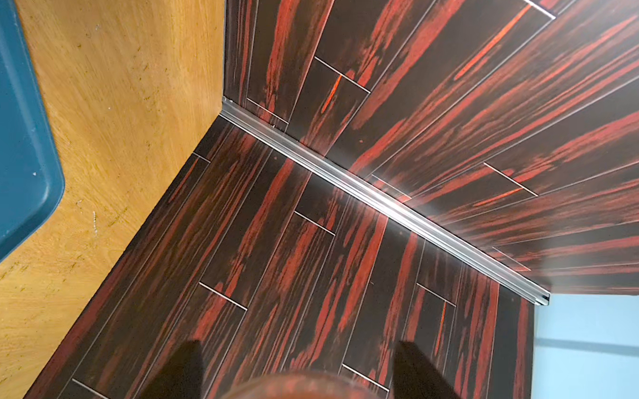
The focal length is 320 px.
Of the spot at pixel <66, 307> and the spot at pixel <5, 231>, the one nearer the lens is the spot at pixel <5, 231>.
Of the pair the spot at pixel <116, 23> and the spot at pixel <455, 139>, the one farther out is the spot at pixel <455, 139>.
The Euclidean distance from the spot at pixel <5, 231> to the spot at pixel <66, 307> measures 255 mm.
The distance from the camera to the spot at pixel <463, 345> exceeds that to the spot at pixel <23, 379> by 370 mm.
From the viewpoint of this photo, the spot at pixel <523, 345> is 875 mm away.
A string stretched from the spot at pixel <455, 139> to the spot at pixel <23, 379> would measure 746 mm.
